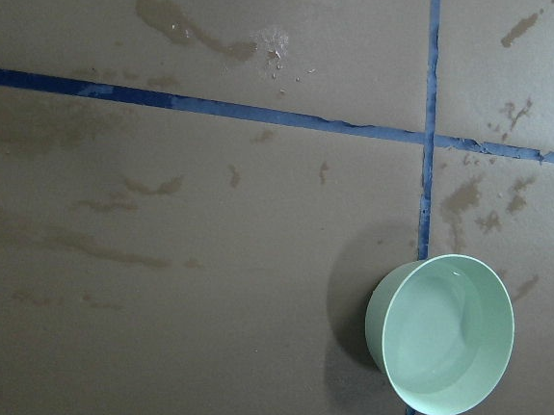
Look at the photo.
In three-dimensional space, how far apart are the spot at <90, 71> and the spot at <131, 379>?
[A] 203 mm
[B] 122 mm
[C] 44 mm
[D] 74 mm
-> [A]
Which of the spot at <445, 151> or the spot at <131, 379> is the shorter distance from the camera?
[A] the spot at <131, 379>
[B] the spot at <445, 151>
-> [A]
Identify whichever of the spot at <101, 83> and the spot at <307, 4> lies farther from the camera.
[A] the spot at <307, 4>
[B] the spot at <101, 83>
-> [A]
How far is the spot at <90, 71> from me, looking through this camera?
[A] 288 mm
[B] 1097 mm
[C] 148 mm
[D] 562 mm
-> [A]
